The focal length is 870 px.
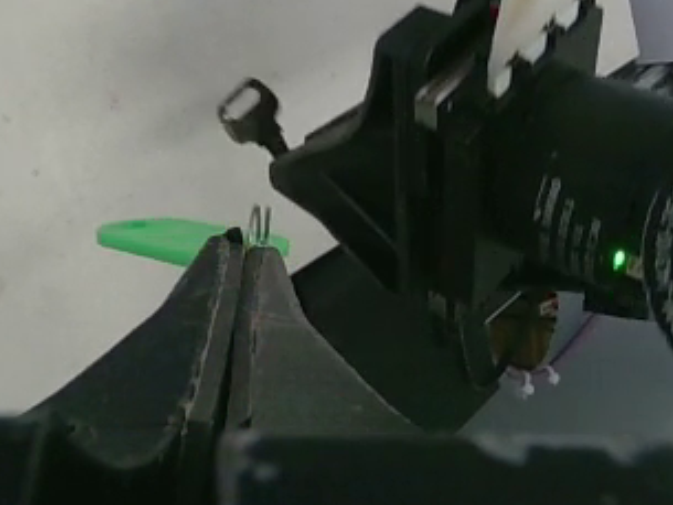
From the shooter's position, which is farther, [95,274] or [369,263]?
[95,274]

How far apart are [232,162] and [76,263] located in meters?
0.102

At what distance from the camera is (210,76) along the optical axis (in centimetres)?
43.4

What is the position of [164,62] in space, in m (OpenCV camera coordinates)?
(-0.084, -0.093, 0.413)

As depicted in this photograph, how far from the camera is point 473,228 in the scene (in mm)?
252

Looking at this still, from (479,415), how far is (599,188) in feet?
1.337

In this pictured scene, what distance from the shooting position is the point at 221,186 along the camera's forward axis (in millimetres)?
445

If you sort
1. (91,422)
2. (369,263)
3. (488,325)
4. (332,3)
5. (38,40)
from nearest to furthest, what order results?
(91,422) < (369,263) < (38,40) < (332,3) < (488,325)

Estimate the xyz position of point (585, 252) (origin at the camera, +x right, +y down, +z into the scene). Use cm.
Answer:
(6.5, 0.0, 23.4)

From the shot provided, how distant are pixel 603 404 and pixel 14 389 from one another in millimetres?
519

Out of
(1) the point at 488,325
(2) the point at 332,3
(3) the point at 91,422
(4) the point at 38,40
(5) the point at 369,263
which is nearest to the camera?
(3) the point at 91,422

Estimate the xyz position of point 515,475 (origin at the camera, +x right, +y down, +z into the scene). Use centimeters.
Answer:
(0.7, 0.8, 3.4)

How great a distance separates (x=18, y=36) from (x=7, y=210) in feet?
0.247

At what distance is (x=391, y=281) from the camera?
0.307m

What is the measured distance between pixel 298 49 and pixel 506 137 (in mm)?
255

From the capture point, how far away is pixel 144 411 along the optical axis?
79 millimetres

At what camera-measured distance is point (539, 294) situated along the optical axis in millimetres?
656

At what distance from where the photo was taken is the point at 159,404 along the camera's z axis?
81 mm

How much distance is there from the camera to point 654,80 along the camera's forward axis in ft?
2.600

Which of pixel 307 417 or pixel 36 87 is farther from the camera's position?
pixel 36 87

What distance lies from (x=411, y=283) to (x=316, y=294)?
0.219 m

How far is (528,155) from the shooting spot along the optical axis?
240mm
